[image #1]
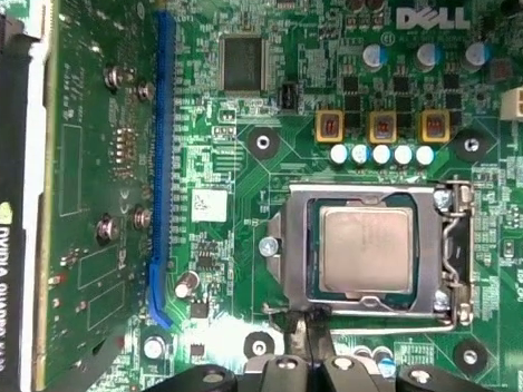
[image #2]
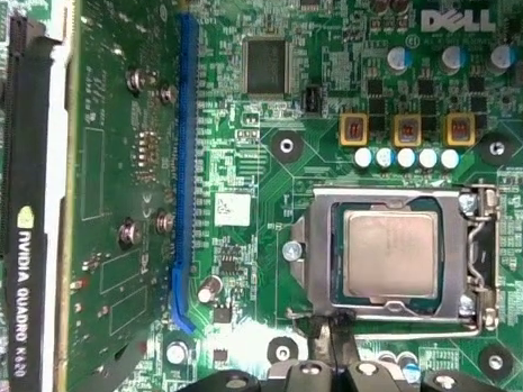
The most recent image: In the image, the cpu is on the right.
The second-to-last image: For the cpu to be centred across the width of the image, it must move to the left.
